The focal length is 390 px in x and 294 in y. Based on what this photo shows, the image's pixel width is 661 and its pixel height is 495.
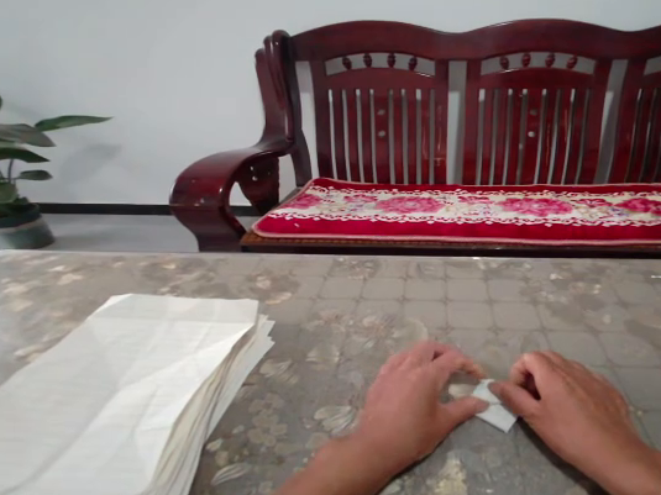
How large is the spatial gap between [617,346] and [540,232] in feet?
1.691

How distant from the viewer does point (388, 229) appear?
36.32 inches

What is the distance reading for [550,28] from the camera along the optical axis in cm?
95.0

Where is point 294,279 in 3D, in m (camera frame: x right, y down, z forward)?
(-0.047, 0.061, 0.601)

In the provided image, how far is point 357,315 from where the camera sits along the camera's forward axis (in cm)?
50.2

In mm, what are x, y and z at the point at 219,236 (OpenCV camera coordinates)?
(-256, -39, 1034)

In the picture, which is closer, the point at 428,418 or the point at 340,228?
the point at 428,418

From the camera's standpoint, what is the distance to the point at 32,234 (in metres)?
1.855

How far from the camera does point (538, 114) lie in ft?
3.616

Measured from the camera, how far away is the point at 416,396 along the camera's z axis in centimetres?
32.2

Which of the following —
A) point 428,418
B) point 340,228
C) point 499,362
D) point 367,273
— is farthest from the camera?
point 340,228

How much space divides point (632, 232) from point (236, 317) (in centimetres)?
86.4

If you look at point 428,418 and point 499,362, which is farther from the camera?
point 499,362

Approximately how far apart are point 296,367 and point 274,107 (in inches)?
45.81

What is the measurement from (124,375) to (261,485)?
0.196 metres

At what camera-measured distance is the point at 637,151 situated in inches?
41.87

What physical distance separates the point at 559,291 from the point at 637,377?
6.45 inches

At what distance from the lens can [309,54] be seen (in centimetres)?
122.2

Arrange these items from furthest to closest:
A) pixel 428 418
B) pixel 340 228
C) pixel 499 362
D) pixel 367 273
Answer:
pixel 340 228
pixel 367 273
pixel 499 362
pixel 428 418

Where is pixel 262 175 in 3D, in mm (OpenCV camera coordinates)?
(-190, -283, 1200)

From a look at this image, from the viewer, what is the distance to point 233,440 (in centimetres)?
38.8

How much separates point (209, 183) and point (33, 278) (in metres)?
0.386
